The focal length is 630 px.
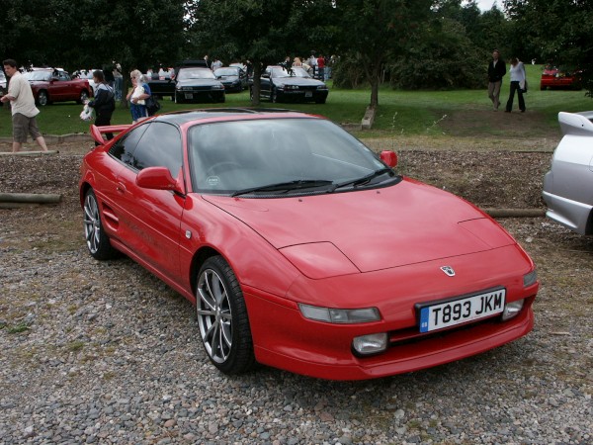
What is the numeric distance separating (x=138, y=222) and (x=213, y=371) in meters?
1.50

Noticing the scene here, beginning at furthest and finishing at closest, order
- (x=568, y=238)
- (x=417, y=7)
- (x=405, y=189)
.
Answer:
1. (x=417, y=7)
2. (x=568, y=238)
3. (x=405, y=189)

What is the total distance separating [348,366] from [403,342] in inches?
12.8

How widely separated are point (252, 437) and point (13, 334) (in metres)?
2.17

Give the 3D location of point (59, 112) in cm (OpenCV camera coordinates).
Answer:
(-841, -391, 2233)

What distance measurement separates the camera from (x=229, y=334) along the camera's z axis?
142 inches

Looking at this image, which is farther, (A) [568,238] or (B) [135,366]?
(A) [568,238]

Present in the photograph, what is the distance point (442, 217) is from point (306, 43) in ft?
56.5

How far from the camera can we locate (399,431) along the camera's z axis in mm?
3064

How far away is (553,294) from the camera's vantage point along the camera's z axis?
4816 mm

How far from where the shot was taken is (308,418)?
320cm

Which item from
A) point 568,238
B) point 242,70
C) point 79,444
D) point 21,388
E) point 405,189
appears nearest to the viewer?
point 79,444

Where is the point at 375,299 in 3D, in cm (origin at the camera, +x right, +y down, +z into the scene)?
(38, 38, 308)

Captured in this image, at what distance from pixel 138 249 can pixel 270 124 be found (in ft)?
4.55

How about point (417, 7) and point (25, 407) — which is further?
point (417, 7)

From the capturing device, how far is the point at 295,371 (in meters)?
3.20

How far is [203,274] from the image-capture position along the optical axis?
3789mm

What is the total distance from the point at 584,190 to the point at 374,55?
1571 centimetres

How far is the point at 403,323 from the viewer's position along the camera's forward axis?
3088mm

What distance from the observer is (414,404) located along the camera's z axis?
3.29 m

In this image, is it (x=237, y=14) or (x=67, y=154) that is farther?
(x=237, y=14)

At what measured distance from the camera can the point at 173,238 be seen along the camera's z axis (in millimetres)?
4176

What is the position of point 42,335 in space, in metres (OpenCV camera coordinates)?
(-1.74, 0.78, 4.31)
